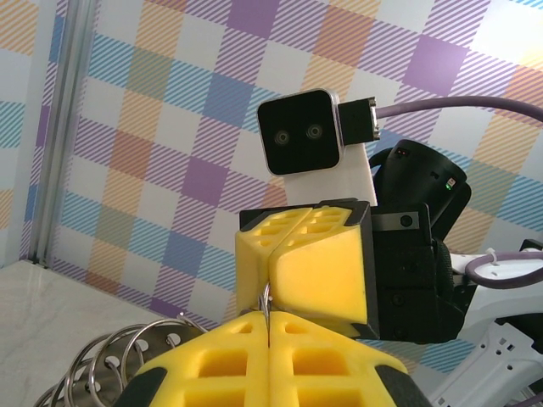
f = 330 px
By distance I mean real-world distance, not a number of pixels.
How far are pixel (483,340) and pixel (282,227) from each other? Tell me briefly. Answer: About 42.0 centimetres.
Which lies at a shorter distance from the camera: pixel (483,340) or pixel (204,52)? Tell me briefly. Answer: Pretty sure it's pixel (483,340).
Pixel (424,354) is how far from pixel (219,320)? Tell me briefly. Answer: 46.1 centimetres
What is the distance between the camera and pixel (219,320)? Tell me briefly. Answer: Roughly 77.4 centimetres from the viewpoint.
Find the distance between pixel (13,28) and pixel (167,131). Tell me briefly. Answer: Roughly 30.1 centimetres in a straight line.
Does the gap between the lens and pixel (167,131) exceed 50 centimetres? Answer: Yes
